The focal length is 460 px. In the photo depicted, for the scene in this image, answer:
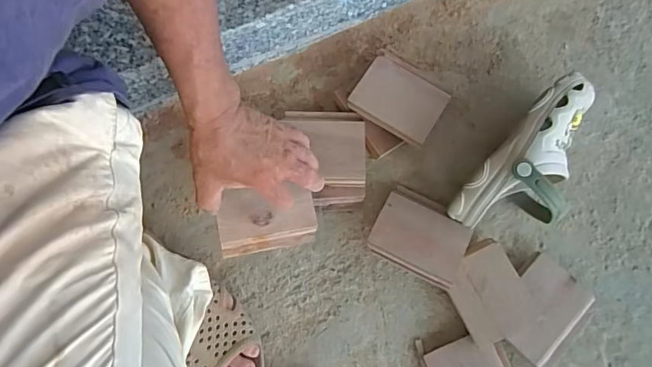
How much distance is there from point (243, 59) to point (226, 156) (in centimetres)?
22.1

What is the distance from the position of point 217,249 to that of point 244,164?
171 mm

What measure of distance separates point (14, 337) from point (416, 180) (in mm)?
488

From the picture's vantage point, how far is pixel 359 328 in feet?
1.870

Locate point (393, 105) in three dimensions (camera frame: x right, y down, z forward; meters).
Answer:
(0.091, -0.106, 0.621)

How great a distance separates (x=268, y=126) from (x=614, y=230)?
0.469 metres

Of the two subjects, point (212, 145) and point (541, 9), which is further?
point (541, 9)

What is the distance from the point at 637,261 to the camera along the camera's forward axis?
585mm

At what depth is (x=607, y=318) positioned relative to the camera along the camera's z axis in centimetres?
56.6

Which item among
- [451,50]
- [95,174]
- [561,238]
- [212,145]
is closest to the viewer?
[95,174]

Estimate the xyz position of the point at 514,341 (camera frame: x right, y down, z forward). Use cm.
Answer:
(22.6, 19.0, 54.8)

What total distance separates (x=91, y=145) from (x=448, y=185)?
43.1 centimetres

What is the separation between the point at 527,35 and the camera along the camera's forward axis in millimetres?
685

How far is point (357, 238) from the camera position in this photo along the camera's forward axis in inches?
23.76

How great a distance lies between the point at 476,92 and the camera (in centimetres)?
65.6

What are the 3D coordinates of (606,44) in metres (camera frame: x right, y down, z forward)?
(0.421, -0.209, 0.681)

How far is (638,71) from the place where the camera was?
2.191ft

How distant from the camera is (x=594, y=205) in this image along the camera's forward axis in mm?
609

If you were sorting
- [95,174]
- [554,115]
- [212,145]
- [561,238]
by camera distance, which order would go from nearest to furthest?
1. [95,174]
2. [212,145]
3. [554,115]
4. [561,238]

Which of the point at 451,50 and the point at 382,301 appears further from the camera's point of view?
the point at 451,50

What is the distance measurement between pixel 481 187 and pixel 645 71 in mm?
360

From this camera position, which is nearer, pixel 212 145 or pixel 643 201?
pixel 212 145

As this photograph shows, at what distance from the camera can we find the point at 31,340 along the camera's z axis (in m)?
0.219
